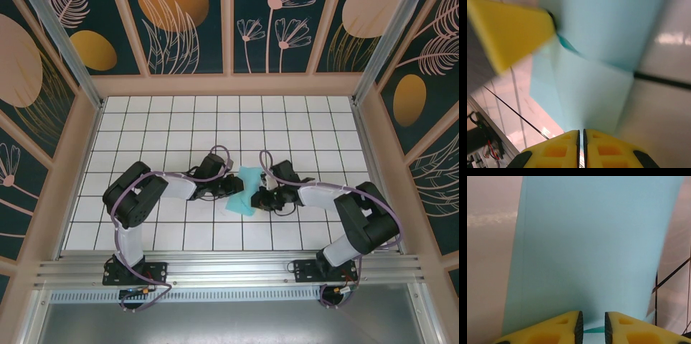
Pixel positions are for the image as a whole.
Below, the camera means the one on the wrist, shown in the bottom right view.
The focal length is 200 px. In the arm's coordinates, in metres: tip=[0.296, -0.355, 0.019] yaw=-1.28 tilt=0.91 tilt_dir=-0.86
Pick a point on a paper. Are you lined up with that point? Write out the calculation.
Paper: at (592, 227)
Going straight down, the gripper lands at: (578, 313)
Offset right in the picture ≈ 0.011 m
Offset up in the picture ≈ 0.044 m
Picture right, in the arm's axes = (cos(yaw), sin(yaw)) = (cos(-1.28), sin(-1.28)) = (0.287, -0.958)
Picture up, in the arm's axes = (-sin(yaw), cos(yaw)) = (0.958, 0.287)
Move = offset right × picture right + offset up × picture up = 0.011 × (0.287, -0.958) + 0.044 × (0.958, 0.287) = (0.045, 0.002) m
Target = tip + move = (0.296, -0.355) + (0.045, 0.002) = (0.341, -0.353) m
Distance to move = √(0.045² + 0.002²) = 0.045 m
Lined up (within 0.02 m)? 0.045 ≥ 0.02, so no
